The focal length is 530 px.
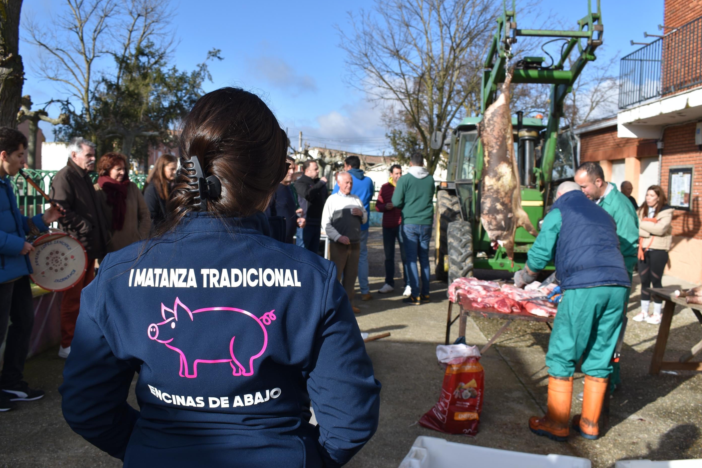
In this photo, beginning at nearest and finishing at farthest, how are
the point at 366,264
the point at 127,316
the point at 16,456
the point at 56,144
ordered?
the point at 127,316, the point at 16,456, the point at 366,264, the point at 56,144

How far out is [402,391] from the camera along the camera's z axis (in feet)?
14.6

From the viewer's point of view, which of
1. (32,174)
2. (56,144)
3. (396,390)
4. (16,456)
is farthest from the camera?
(56,144)

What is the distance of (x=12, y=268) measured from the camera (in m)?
3.70

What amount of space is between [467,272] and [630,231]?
7.89 feet

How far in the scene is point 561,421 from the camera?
3.73m

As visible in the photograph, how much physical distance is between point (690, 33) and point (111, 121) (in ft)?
77.3

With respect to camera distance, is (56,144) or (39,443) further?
(56,144)

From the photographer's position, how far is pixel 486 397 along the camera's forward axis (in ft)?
14.6

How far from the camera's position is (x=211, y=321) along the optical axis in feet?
3.86

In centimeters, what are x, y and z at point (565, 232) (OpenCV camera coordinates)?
(155, -1, 384)

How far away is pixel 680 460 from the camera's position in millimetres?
2494

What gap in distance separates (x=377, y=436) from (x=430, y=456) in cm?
106

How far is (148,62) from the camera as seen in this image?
27255mm

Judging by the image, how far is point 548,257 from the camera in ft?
13.2

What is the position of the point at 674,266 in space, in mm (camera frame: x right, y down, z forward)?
(6788, 691, 11160)

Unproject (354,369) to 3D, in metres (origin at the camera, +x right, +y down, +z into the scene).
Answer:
(0.01, 0.32, 1.25)

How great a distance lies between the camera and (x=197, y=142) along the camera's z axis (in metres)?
1.26

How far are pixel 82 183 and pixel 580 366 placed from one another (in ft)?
15.7

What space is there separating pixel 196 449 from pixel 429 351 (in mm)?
4517

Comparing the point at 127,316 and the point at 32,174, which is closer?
the point at 127,316

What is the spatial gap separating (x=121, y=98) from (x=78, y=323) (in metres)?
27.9

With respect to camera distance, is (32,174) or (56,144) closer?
(32,174)
